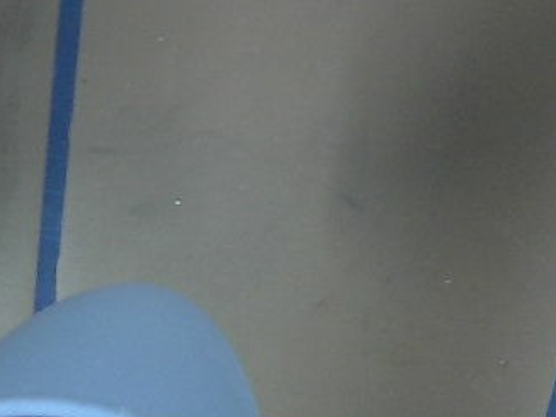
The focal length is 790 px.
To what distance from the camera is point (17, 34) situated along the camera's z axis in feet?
1.073

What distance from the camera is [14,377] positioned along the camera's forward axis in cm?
13.0

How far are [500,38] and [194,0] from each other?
124mm

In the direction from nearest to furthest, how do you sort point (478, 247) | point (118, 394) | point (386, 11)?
point (118, 394) < point (386, 11) < point (478, 247)

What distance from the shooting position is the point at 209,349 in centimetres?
21.8

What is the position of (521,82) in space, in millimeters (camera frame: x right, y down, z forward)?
(98, -51, 330)

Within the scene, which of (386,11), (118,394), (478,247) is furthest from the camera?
(478,247)

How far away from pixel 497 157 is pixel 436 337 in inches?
3.29

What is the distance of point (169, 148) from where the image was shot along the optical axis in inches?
13.29

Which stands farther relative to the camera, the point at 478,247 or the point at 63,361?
the point at 478,247

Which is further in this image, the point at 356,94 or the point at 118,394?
the point at 356,94

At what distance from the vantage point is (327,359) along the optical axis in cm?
35.8

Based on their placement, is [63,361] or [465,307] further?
[465,307]

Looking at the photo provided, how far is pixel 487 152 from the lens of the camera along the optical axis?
336mm

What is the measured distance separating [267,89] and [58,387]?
0.224m

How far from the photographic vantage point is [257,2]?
0.323 meters

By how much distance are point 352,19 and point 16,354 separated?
223mm

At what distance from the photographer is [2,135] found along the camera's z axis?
0.337 m

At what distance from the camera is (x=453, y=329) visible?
35.4cm

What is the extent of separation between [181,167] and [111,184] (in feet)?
0.105

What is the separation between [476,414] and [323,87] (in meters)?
0.164

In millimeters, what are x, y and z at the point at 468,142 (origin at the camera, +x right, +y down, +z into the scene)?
(79, -27, 335)

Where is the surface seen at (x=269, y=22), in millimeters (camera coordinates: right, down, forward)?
(-4, -76, 325)
